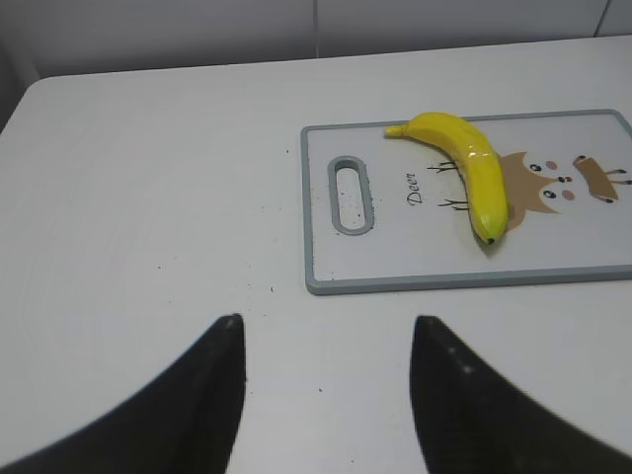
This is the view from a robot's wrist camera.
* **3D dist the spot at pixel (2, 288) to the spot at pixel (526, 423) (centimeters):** 46.0
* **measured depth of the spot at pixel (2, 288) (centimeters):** 42.0
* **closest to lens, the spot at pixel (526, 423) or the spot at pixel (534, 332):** spot at pixel (526, 423)
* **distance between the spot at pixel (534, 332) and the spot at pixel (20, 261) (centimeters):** 44.1
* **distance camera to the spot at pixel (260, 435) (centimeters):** 33.2
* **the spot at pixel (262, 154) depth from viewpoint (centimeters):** 52.6
